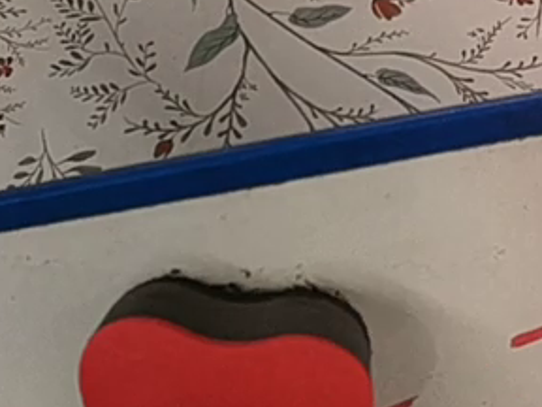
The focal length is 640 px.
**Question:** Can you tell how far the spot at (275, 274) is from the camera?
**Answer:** Close to 9.3 cm.

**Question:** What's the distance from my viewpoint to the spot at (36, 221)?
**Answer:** It's about 8.9 cm away.

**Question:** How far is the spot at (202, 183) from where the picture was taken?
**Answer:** That's 8.7 cm.

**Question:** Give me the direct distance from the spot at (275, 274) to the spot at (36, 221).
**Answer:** About 3.6 cm, straight-line.

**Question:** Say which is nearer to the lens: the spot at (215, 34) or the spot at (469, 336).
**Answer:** The spot at (469, 336) is the nearer one.

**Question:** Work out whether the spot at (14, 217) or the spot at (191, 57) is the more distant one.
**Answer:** The spot at (191, 57) is further.

